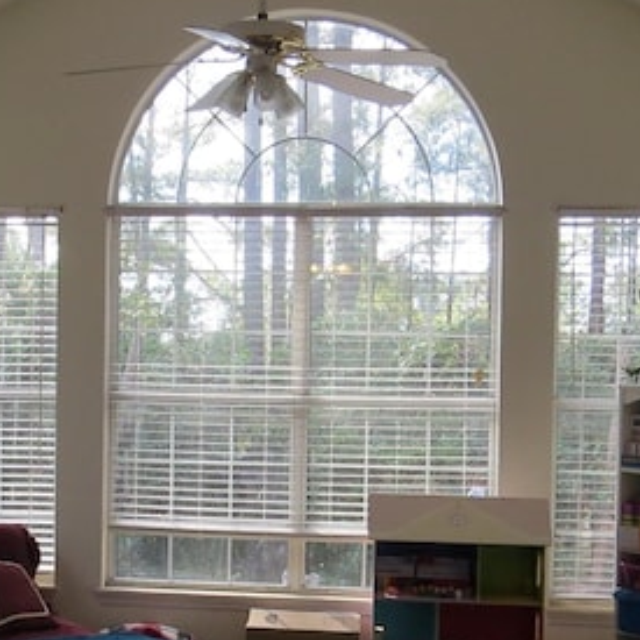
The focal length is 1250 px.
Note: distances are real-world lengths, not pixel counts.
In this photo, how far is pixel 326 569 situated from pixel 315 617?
0.37 metres

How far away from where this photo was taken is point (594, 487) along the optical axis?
6.20 meters

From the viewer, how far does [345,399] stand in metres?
6.26

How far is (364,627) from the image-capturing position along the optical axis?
5.93m

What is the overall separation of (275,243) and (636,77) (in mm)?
1845

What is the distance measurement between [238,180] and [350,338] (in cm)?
97

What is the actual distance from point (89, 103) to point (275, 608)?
268cm

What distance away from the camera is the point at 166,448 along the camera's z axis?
20.7 ft

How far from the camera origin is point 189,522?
20.6 feet

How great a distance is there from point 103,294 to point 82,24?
4.47 feet

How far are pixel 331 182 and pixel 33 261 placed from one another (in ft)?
5.08

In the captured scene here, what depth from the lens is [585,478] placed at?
20.3 feet

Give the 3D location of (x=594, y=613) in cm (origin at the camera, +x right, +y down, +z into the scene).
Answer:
(129, 139, 606)

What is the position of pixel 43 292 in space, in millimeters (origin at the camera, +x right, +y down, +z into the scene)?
(-1407, -144, 6254)

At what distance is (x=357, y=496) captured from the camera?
247 inches

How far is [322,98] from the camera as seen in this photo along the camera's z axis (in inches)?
249

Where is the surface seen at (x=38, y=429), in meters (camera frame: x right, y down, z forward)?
(-1.43, 0.56, 6.23)

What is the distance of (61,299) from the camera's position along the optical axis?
6184 mm
